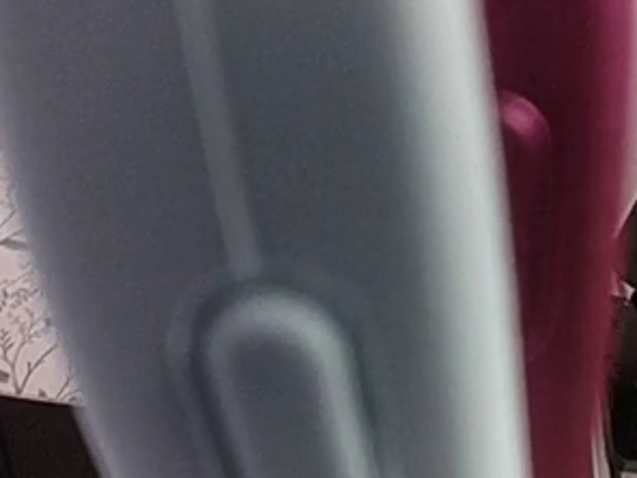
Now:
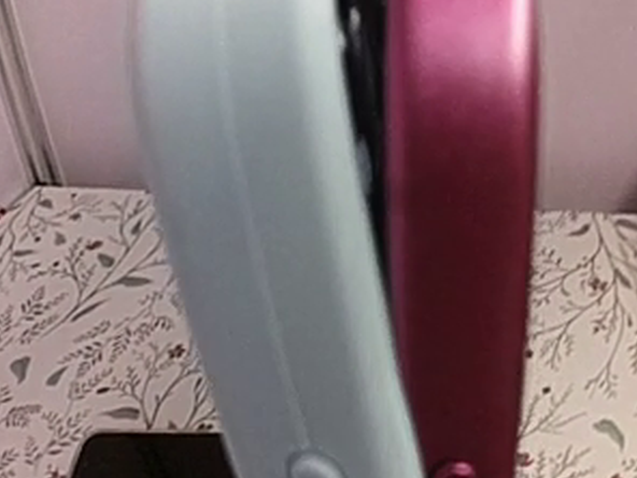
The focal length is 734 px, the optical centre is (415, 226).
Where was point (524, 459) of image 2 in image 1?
hidden
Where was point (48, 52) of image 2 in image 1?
out of view
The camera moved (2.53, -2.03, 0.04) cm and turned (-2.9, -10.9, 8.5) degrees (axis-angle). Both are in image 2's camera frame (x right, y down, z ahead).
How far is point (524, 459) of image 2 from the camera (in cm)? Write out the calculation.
Same point in image 1: hidden, so can't triangulate
Depth ≈ 42.1 cm
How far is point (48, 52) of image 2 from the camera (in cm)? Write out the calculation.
Same point in image 1: out of view, so can't triangulate
Depth ≈ 74.7 cm
